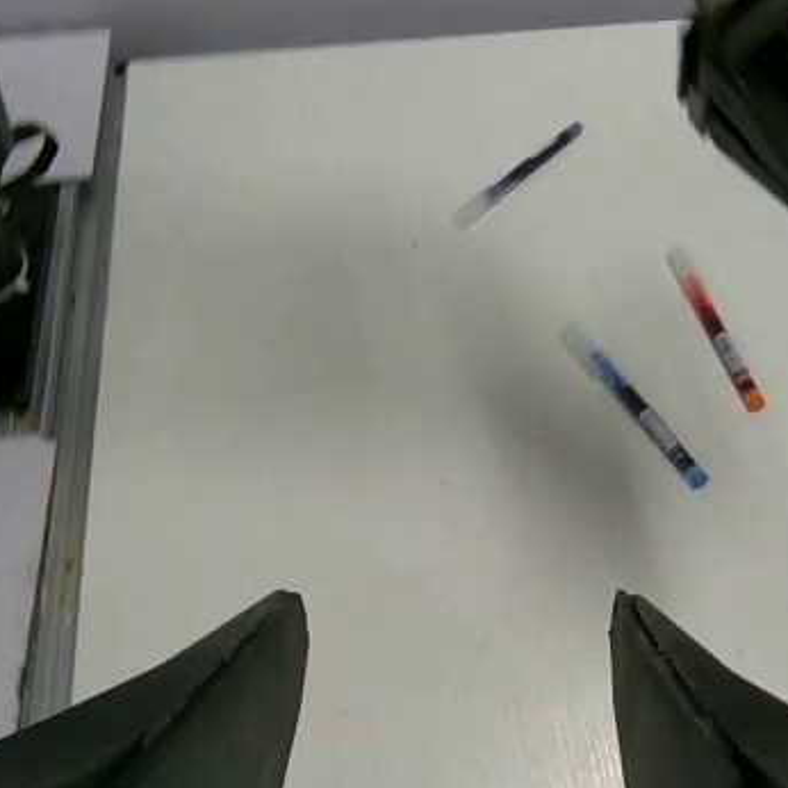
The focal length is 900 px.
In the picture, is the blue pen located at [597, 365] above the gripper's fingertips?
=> Yes.
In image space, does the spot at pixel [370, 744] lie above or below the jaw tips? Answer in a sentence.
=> In the picture, the spot at pixel [370, 744] is below the jaw tips.
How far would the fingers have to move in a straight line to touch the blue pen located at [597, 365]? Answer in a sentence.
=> From the fingertips, the distance to the blue pen located at [597, 365] comes to 43.7 cm.
